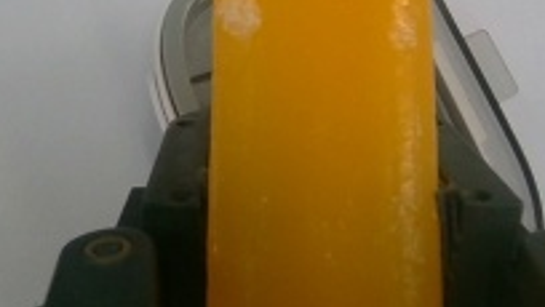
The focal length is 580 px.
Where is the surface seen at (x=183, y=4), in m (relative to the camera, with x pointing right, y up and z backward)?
(-0.026, 0.043, -0.164)

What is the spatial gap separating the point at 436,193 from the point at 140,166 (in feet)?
0.483

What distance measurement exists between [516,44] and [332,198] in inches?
7.07

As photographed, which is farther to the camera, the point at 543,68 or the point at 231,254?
the point at 543,68

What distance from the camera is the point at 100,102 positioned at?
20.9 cm

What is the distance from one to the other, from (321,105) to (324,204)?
12 mm

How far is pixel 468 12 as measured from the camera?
0.224 meters

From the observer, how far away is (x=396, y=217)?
73mm

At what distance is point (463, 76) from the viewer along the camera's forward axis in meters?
0.151

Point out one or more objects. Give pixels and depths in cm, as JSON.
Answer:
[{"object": "round dish", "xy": [180, 54], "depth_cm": 15.9}, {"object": "orange sponge", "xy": [319, 110], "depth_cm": 7.4}]

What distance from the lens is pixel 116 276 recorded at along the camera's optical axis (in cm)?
6.8

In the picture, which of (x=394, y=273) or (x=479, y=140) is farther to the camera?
(x=479, y=140)

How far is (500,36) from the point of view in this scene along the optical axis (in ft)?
0.732

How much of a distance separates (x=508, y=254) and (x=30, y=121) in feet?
0.579

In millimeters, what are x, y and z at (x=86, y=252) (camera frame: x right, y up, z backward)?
(-23, -12, -72)

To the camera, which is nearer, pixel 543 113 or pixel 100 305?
pixel 100 305

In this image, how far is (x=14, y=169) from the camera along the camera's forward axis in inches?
8.01

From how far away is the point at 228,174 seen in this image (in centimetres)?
7.5
